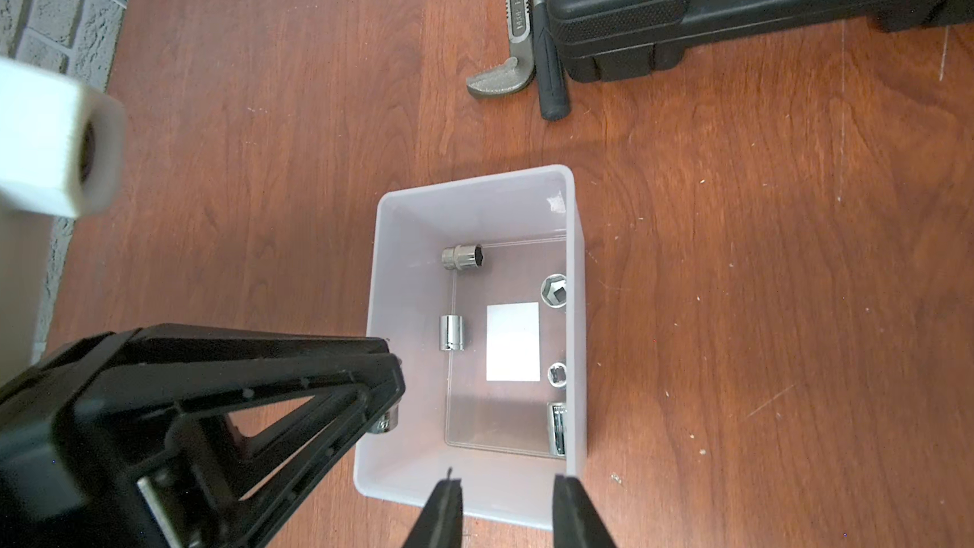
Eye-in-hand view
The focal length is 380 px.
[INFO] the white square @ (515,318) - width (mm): 35
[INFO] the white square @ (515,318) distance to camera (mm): 246
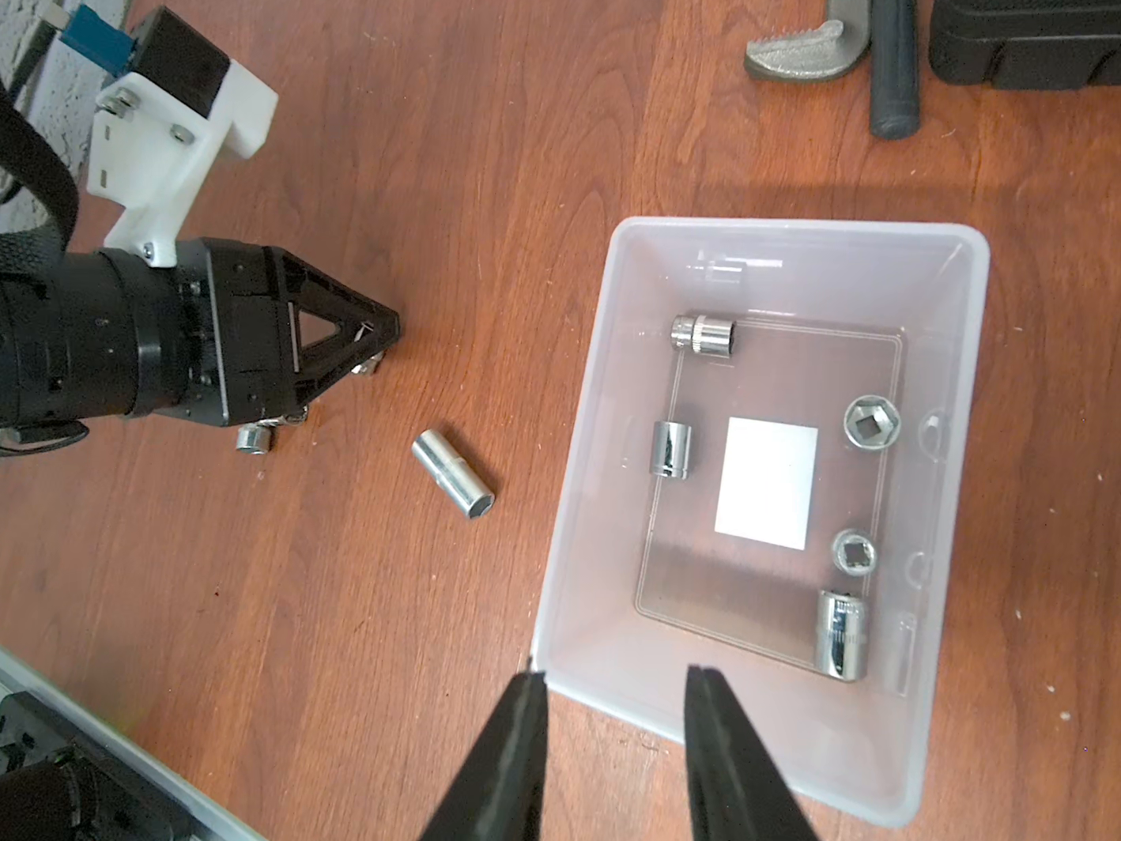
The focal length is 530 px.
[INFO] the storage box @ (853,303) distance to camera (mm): 195
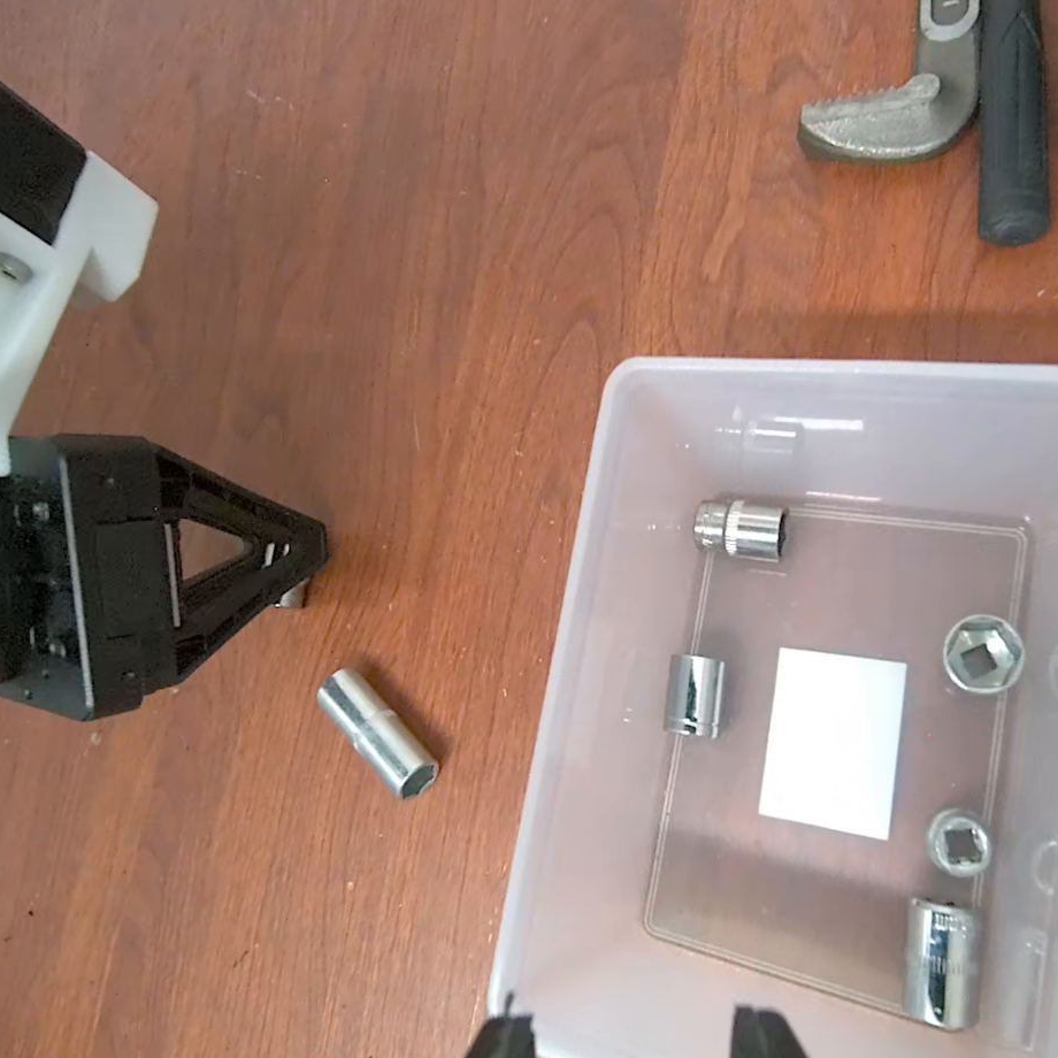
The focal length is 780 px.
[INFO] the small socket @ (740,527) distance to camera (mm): 222
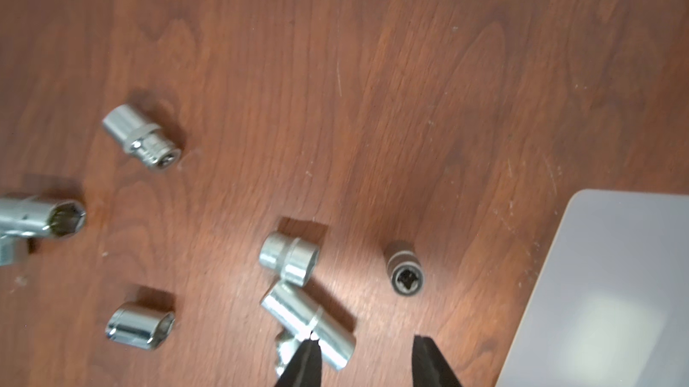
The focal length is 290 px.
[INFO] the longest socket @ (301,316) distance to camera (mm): 134
